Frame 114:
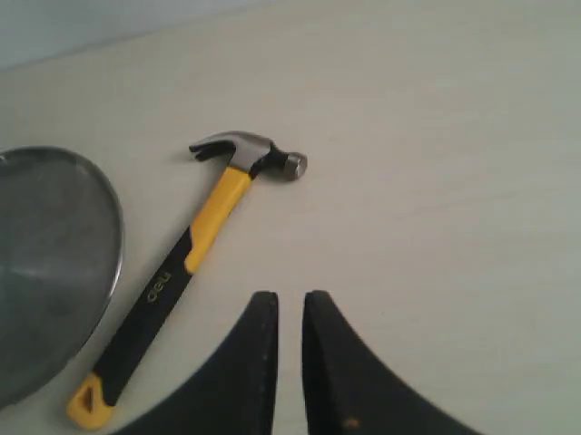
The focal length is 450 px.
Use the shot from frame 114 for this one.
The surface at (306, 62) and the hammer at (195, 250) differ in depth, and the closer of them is the hammer at (195, 250).
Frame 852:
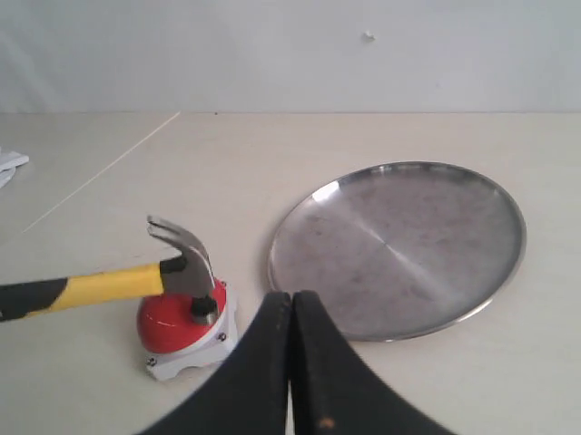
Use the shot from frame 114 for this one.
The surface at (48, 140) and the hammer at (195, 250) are 240 mm apart.
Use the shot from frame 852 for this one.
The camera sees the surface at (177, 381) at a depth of 424 mm.
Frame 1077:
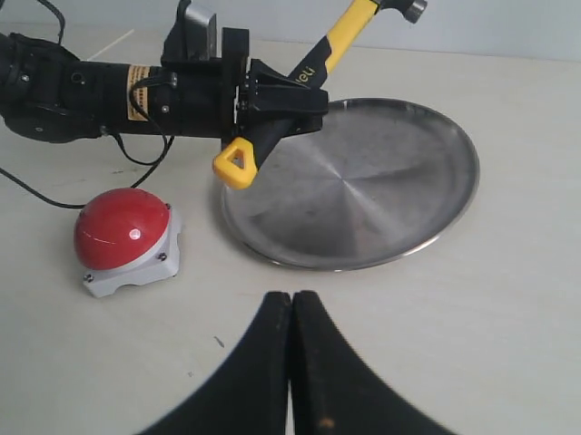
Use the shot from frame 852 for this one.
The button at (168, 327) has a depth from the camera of 392 mm.
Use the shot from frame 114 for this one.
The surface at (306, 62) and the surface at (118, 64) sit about 220 mm from each other.
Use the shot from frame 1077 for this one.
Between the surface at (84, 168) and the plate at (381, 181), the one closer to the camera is the plate at (381, 181).
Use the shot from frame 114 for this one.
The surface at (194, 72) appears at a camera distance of 484 mm.
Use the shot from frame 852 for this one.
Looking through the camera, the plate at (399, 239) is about 465 mm away.
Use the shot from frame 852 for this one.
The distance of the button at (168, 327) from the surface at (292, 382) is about 314 mm.
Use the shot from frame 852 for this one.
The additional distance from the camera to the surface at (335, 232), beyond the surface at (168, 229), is 155 mm.
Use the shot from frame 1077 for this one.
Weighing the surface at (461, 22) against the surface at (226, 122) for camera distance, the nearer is the surface at (226, 122).
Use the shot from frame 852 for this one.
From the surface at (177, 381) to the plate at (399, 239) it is 258 mm.
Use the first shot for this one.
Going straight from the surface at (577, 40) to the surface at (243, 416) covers 461 mm.
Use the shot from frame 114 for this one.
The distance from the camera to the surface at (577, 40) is 400 mm.
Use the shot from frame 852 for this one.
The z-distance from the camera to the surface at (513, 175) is 489 mm.
